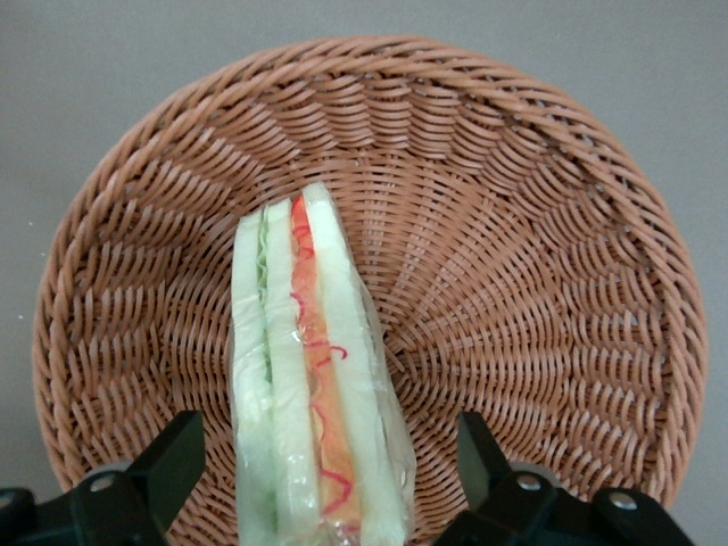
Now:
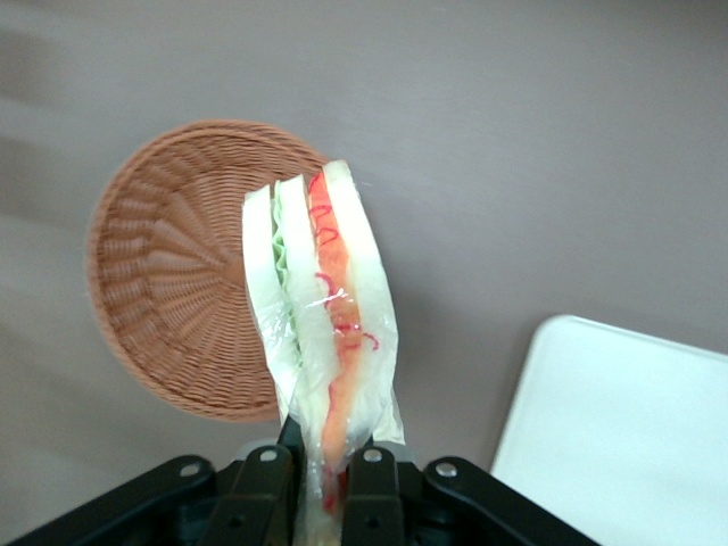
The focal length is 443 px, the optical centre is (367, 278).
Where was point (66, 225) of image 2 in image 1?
[12, 172]
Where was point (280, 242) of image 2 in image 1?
moved
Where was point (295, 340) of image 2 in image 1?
moved
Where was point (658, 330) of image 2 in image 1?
out of view
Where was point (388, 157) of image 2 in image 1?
[695, 221]
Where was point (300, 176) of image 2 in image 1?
moved
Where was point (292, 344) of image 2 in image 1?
moved
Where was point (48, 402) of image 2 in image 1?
out of view
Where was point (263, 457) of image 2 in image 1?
on the gripper
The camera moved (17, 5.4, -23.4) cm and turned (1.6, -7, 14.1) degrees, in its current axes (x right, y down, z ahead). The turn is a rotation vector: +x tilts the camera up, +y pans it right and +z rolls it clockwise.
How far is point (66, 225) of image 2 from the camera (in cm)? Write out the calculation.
Match in image 1: (12, 172)
Lens distortion: small
Corrected for the turn = (12, 172) rotated by (-1.6, 7, -14.1) degrees = (82, 269)
Shift in y = 269 - 225 = 44 px
Pixels from centre = 269 - 278 = -9 px
Depth = (focal length * move down - pixels from centre * move ahead) / shift = (443 * 5.4 - (-9) * (-23.4)) / 44 = (2392.2 - 210.6) / 44 = 2181.6 / 44 = 49.6 cm
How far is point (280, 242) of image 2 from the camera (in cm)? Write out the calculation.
Match in image 1: it moved, so can't triangulate
Estimated depth ≈ 18.1 cm
